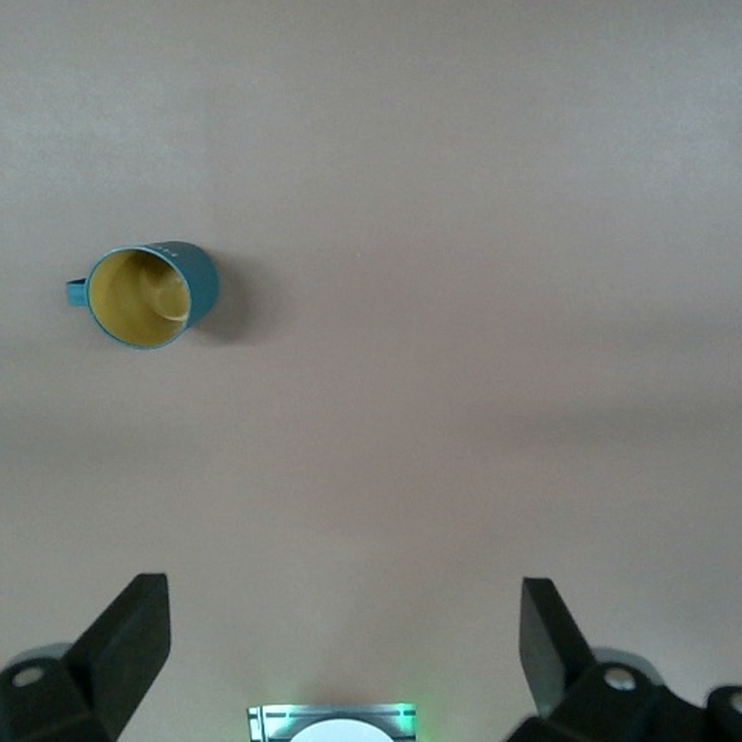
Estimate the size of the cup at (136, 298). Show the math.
True size ≈ 11.2 cm
Edge pixels: (99, 327), (202, 250)
Size in the image = √((202 - 99)² + (327 - 250)²) = 129 px
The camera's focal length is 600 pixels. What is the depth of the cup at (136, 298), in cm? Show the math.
Distance = focal length × true size / size in the image = 600 × 11.2 / 129 = 52.1 cm
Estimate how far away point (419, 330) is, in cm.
57.3
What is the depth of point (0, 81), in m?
0.51
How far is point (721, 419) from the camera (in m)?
0.60
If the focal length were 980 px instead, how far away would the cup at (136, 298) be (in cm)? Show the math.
Distance = focal length × true size / size in the image = 980 × 11.2 / 129 = 85.1 cm
